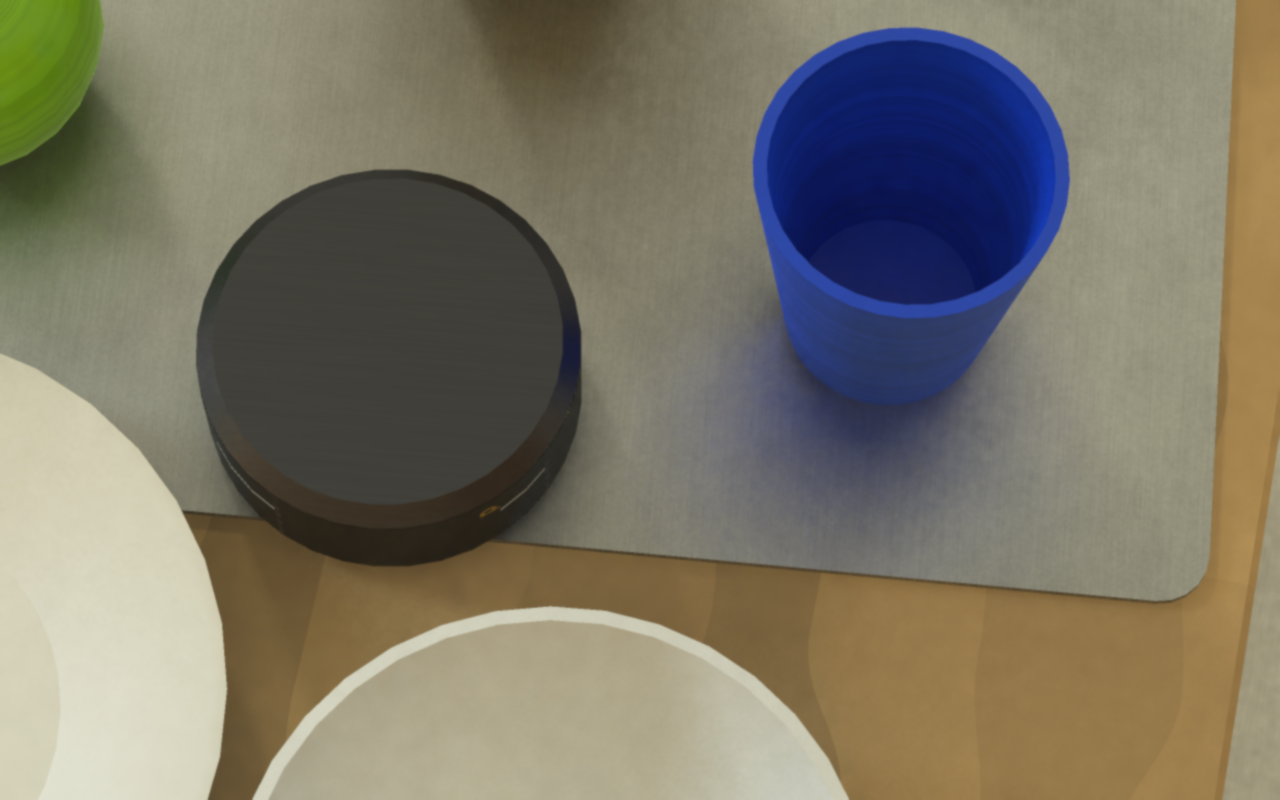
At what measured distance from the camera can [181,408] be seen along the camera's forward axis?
918 mm

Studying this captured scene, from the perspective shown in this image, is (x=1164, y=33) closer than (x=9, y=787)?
No

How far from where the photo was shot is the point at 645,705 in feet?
2.883

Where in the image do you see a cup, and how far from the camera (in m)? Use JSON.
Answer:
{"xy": [905, 206], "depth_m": 0.926}

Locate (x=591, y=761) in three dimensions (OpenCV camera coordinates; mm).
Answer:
(-11, 79, 885)

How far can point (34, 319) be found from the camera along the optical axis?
926 mm

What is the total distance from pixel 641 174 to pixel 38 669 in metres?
0.180

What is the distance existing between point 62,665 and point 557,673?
0.110 m

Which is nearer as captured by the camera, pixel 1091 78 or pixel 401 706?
pixel 401 706

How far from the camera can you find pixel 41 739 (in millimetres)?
887

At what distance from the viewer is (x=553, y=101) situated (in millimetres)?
946

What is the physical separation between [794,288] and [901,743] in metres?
0.107

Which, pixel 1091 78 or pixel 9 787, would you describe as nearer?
pixel 9 787

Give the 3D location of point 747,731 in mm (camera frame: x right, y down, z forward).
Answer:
(23, 71, 869)

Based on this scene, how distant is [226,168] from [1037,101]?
0.647ft

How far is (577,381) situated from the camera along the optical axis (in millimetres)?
890

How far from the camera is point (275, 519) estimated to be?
89.6 cm

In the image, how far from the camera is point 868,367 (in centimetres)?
88.9
